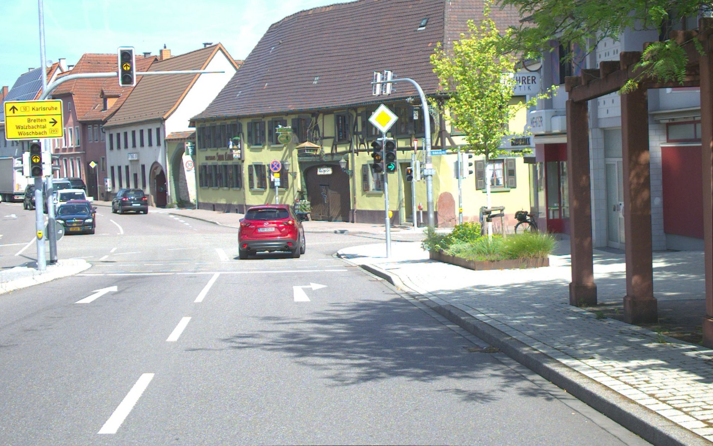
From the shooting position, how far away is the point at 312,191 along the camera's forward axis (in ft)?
236

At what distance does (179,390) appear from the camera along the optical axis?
10.5 meters

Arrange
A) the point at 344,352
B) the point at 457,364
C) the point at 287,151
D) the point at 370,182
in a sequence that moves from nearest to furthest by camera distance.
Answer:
the point at 457,364
the point at 344,352
the point at 370,182
the point at 287,151

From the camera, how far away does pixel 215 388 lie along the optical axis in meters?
10.6

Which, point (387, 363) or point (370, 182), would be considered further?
point (370, 182)

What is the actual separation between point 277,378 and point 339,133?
5753cm

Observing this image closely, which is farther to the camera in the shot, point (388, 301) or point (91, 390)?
point (388, 301)

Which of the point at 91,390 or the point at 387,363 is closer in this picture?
the point at 91,390

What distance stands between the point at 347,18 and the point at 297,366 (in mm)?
62004

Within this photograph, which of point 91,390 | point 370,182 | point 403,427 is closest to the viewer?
point 403,427

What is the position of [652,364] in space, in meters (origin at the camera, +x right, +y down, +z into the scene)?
(2.56, 1.24, 10.92)

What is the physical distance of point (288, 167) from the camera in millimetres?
64616

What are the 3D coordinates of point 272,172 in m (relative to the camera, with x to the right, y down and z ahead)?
(-4.87, -2.71, 75.75)

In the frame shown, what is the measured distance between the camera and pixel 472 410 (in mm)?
9662

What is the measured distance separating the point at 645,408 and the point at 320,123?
62.4m

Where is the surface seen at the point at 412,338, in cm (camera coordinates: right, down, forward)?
(67, 139, 1478)

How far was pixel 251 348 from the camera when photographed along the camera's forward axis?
13.7 m

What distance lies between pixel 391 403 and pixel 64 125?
25.3m

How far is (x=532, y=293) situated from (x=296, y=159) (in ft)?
147

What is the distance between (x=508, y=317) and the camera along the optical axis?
15999 millimetres

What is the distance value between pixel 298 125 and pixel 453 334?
56.7 meters

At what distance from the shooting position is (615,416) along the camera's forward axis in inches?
367

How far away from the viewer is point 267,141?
7522 centimetres
